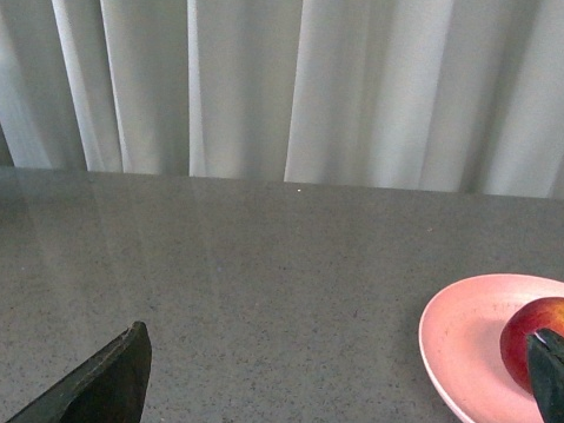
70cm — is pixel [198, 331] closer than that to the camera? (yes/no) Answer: yes
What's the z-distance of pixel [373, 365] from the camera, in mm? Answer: Pixel [373, 365] sits about 401mm away.
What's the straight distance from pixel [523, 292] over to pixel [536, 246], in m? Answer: That's roughly 0.132m.
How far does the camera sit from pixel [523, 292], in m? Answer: I'd say 0.467m.
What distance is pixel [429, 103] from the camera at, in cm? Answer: That's 65.1cm.
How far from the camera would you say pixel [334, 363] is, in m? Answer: Its depth is about 0.405m.
